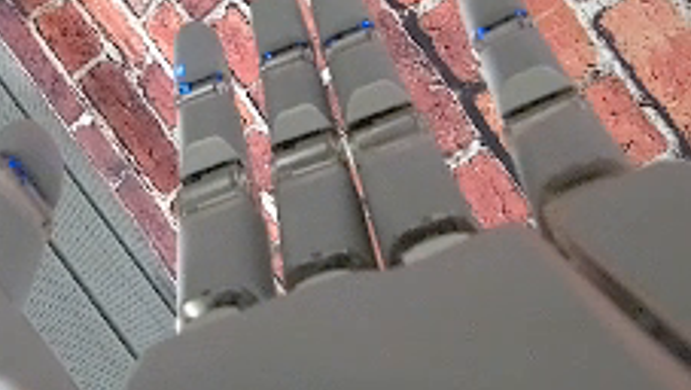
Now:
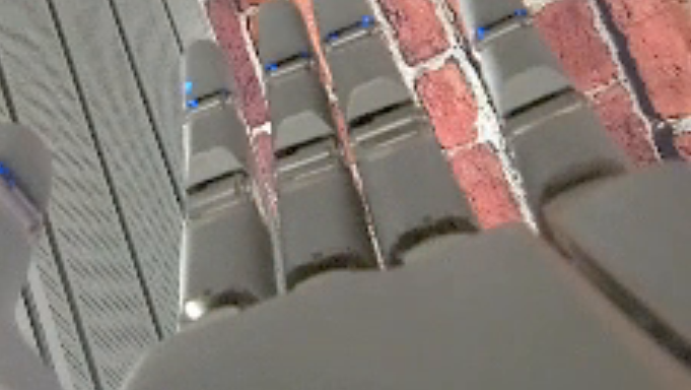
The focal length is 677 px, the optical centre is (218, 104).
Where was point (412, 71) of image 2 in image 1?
[207, 25]
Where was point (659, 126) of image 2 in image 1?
[404, 14]
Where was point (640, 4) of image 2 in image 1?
out of view
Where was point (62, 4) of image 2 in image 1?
out of view
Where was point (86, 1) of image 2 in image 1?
out of view
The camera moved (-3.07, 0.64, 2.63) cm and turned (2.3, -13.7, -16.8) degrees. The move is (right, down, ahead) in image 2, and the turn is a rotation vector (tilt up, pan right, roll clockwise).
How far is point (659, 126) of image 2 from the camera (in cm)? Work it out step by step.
Same point in image 1: (404, 14)
Lens distortion: small, but non-square pixels can throw off triangulation
Depth by eye ≈ 60.8 cm
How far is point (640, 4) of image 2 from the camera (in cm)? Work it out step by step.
Same point in image 1: out of view, so can't triangulate
Depth by eye ≈ 60.4 cm
